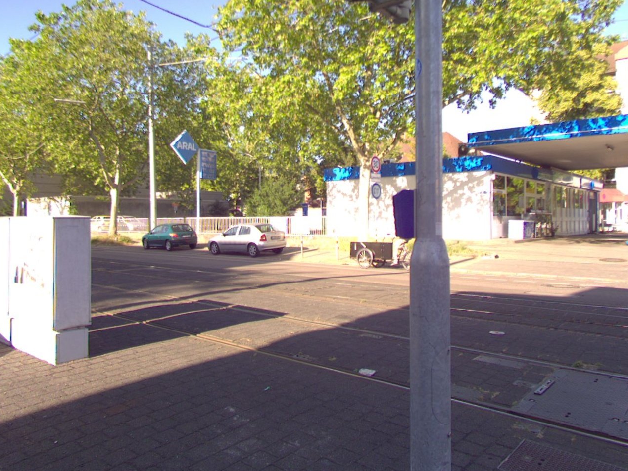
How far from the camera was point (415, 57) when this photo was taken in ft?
6.08

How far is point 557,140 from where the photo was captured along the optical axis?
21.6 m

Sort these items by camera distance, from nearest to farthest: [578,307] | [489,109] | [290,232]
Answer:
1. [578,307]
2. [489,109]
3. [290,232]

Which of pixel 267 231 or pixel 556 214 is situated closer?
pixel 267 231

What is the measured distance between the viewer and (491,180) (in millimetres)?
23091

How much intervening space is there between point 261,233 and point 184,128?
1645 centimetres

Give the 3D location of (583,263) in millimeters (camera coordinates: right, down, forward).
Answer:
(8426, 838, 15848)

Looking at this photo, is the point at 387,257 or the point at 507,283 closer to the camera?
the point at 507,283

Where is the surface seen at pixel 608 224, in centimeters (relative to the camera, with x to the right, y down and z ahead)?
(2588, -95, 4432)

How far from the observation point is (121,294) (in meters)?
9.31

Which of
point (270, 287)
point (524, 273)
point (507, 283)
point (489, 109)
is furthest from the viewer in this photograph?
point (489, 109)

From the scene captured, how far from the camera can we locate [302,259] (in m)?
19.9

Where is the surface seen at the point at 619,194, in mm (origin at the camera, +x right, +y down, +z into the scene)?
(29763, -3983, 49113)

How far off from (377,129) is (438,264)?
20.7ft

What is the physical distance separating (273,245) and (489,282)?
1113 centimetres

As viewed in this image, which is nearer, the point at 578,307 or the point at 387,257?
the point at 578,307

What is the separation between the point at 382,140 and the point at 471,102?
3.96 m

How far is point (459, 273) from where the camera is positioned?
1506 centimetres

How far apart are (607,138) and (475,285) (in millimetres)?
15128

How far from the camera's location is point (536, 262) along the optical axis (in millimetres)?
16282

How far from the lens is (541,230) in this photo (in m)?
25.6

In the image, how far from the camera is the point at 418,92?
1877 millimetres

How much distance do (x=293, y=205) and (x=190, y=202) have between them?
70.9 feet
